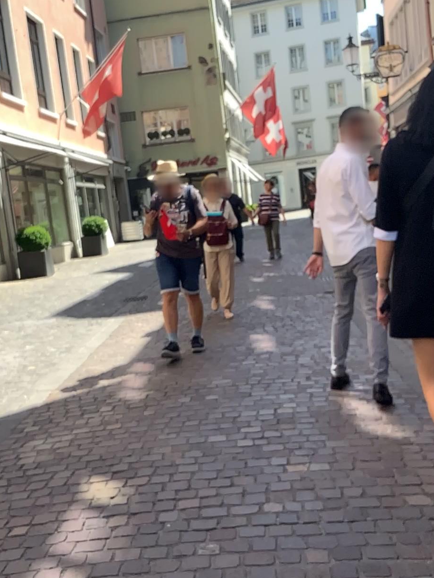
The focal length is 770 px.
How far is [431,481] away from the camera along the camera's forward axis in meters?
3.32

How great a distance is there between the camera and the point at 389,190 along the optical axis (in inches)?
116

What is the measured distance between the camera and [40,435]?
455 cm

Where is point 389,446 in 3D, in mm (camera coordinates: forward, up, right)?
(3818, -788, 862)

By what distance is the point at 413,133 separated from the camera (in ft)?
9.43

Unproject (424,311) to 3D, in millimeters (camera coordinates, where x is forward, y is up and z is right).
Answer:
(2907, -84, 786)

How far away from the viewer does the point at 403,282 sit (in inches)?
115

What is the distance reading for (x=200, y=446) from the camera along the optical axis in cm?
406

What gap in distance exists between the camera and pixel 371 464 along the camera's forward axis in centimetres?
357

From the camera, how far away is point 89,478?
146 inches

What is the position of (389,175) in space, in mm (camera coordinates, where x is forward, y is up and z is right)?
(2937, 430, 654)

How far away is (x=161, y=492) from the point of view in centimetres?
342
